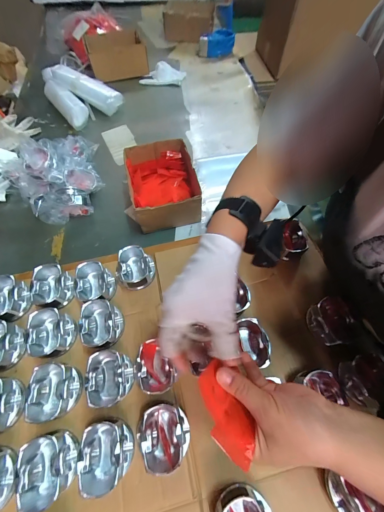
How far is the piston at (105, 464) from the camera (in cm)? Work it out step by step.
Opposite edges: (104, 421), (104, 496)
Real size ≈ 9.9 cm
Size in the image = 496 − 421 = 75 px
Focal length ≈ 230 px
Distance = focal length × real size ÷ size in the image = 230 × 9.9 ÷ 75 = 30.4 cm
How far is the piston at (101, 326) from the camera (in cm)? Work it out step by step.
Opposite edges: (101, 299), (101, 348)
Real size ≈ 8.1 cm
Size in the image = 348 − 299 = 49 px
Distance = focal length × real size ÷ size in the image = 230 × 8.1 ÷ 49 = 38.0 cm
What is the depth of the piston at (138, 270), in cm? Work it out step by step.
Opposite edges: (135, 245), (135, 289)
Real size ≈ 8.2 cm
Size in the image = 289 − 245 = 44 px
Distance = focal length × real size ÷ size in the image = 230 × 8.2 ÷ 44 = 42.9 cm
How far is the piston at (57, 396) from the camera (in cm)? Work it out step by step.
Opposite edges: (52, 362), (52, 420)
Real size ≈ 8.4 cm
Size in the image = 420 − 362 = 58 px
Distance = focal length × real size ÷ size in the image = 230 × 8.4 ÷ 58 = 33.3 cm
